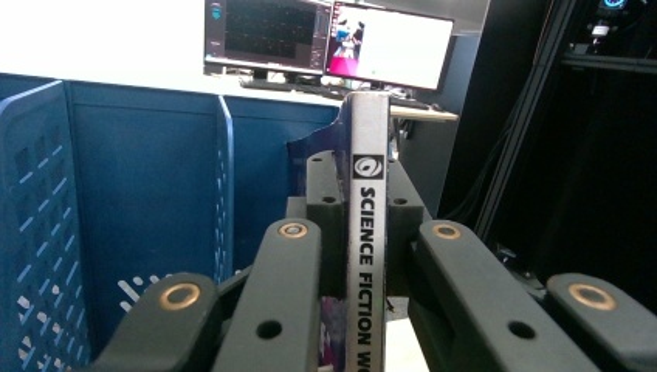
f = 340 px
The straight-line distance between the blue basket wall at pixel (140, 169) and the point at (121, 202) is 25 mm.
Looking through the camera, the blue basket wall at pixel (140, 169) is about 213 mm away.
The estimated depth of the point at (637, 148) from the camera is 1089 mm.
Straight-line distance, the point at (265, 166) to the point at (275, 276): 186 mm.
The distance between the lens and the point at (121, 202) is 216 mm.
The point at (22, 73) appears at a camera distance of 176 mm.
